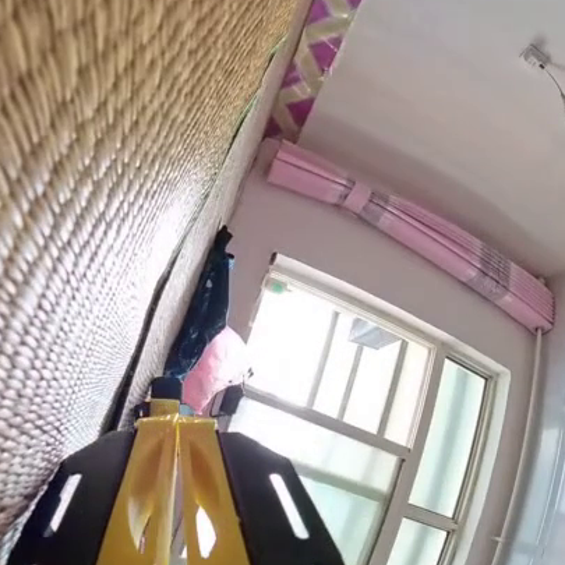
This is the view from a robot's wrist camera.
(1) what is distance of the pink rolled blind near (416, 236) to the camera
A. 2.4m
B. 5.2m
Solution: A
(2) what is distance of the dark blue cloth near (202, 313) to the camera
A. 2.3m
B. 1.1m
Solution: B
(3) what is distance of the spot at pixel (521, 420) to the camera
A. 2.4m
B. 3.5m
Solution: A
(4) what is distance of the spot at pixel (366, 332) to the camera
A. 2.4m
B. 5.1m
Solution: A
(5) what is distance of the spot at pixel (468, 122) to the camera
A. 1.3m
B. 2.1m
Solution: B
